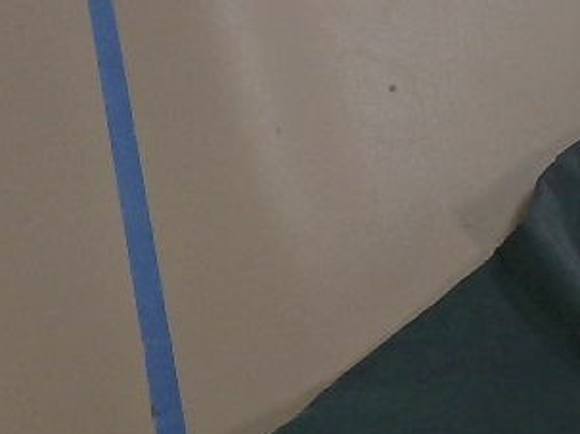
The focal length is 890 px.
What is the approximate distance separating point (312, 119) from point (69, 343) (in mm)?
134

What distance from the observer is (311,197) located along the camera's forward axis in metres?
0.365

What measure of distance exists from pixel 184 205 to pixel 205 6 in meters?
0.095

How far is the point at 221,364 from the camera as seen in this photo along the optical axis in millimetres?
331

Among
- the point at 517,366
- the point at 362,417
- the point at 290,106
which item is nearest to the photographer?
the point at 362,417

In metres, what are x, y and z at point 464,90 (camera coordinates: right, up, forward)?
(0.081, 0.058, 0.405)

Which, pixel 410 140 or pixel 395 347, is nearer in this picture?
pixel 395 347

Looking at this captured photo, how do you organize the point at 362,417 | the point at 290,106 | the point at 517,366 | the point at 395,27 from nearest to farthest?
the point at 362,417 → the point at 517,366 → the point at 290,106 → the point at 395,27

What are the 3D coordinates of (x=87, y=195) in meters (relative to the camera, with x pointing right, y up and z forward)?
(-0.076, 0.008, 0.343)

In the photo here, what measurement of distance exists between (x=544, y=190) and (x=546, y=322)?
59 mm

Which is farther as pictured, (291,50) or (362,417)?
(291,50)

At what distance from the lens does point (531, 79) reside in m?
0.417

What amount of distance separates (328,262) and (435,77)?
10.8 cm

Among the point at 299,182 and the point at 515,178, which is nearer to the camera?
the point at 299,182

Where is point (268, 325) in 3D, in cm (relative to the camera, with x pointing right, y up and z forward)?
(-0.8, -4.1, 34.1)

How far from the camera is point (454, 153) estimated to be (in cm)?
39.1

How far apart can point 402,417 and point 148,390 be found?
94 millimetres

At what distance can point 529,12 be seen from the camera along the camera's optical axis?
0.433 meters

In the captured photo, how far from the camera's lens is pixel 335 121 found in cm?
38.2

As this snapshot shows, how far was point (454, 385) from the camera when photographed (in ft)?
1.139

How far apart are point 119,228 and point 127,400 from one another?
6.4 cm

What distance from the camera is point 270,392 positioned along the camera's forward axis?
0.331 meters

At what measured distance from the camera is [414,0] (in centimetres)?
41.7
